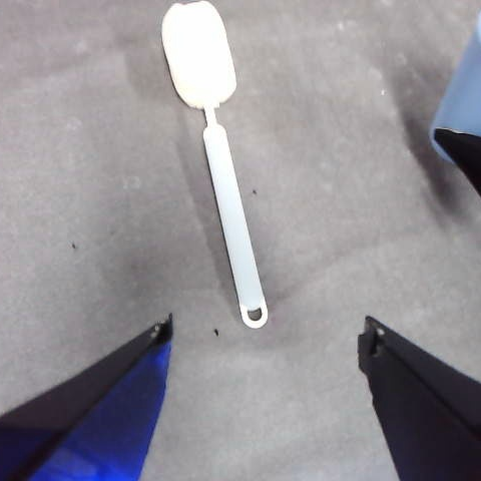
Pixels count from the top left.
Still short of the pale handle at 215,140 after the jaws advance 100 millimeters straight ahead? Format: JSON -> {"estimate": true}
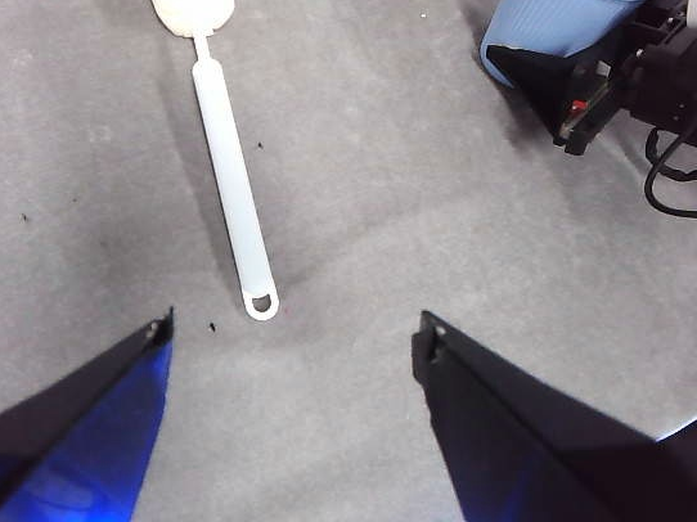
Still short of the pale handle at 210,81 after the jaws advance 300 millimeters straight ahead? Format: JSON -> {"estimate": false}
